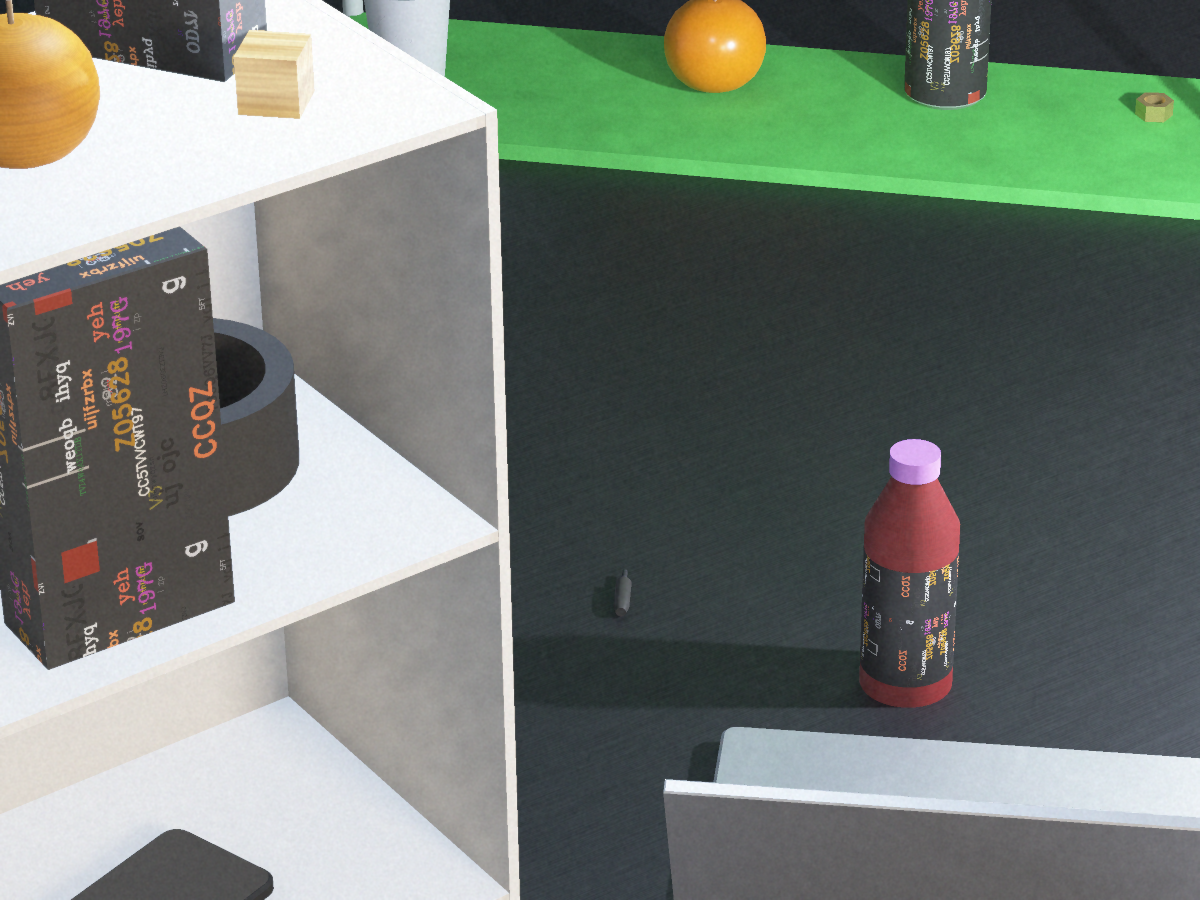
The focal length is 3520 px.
what depth is the box seen at (111, 449) at Answer: The camera is 4.7 ft from the box seen at (111, 449).
Quick one: the bottle seen at (909, 583) or the cube seen at (274, 74), which is farther out from the camera? Answer: My answer is the bottle.
Depth of the spot at pixel (701, 844) from the viewer? Answer: I'd say 5.9 ft.
